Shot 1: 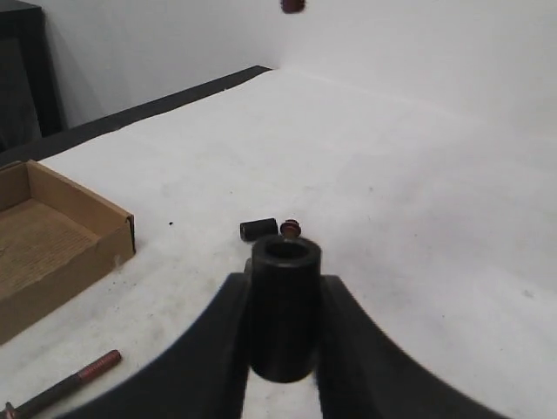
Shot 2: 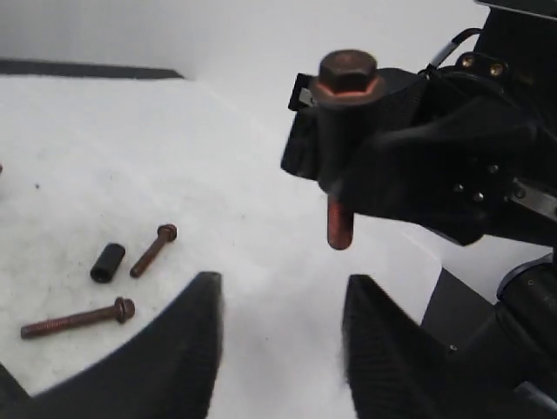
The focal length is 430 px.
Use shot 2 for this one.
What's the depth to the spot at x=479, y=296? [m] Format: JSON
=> {"result_m": 0.695}
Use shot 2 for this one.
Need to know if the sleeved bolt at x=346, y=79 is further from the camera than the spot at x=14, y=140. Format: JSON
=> {"result": false}
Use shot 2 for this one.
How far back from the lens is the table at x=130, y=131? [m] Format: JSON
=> {"result_m": 0.588}
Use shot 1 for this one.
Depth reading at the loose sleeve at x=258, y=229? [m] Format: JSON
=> {"result_m": 0.405}
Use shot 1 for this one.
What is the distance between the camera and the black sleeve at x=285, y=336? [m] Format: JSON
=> {"result_m": 0.103}
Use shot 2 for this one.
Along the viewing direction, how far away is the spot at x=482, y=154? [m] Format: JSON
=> {"result_m": 0.149}
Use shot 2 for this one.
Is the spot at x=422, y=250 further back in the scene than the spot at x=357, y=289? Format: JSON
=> {"result": true}
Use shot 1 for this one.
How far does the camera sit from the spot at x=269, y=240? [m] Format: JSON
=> {"result_m": 0.110}
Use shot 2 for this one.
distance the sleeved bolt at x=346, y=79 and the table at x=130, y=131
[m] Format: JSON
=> {"result_m": 0.520}
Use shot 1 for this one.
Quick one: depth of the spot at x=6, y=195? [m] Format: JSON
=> {"result_m": 0.426}
